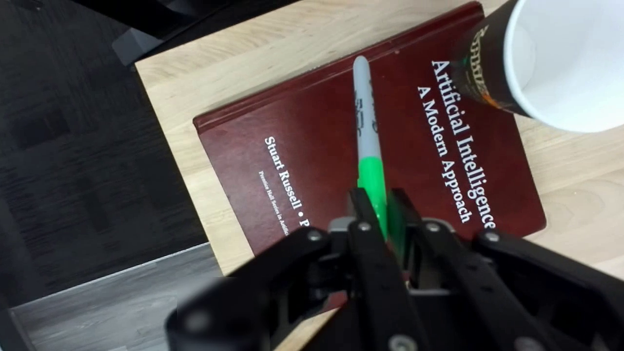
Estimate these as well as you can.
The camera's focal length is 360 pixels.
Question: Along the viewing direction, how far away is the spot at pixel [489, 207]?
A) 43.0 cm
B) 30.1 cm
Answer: B) 30.1 cm

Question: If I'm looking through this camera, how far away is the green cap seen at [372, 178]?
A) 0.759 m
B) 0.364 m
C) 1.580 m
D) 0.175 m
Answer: D) 0.175 m

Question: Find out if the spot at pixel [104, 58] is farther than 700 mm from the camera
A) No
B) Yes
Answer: B) Yes

